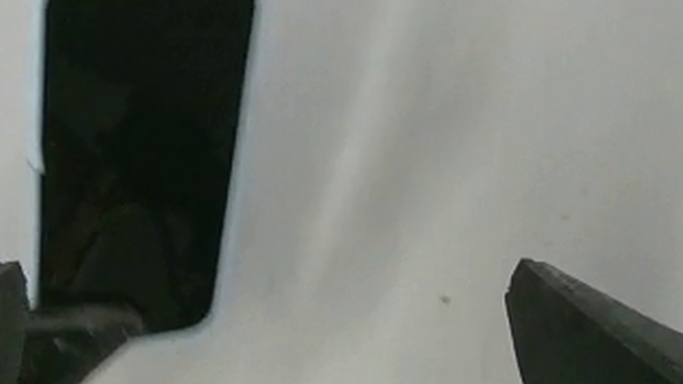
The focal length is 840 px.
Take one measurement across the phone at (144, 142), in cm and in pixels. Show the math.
Physical size ≈ 7.2 cm
Endpoints: (36, 133), (235, 150)
Size in pixels = sqrt((235 - 36)^2 + (150 - 133)^2) = 200 px
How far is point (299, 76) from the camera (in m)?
0.51
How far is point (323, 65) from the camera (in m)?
0.50
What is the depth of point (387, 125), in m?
0.47
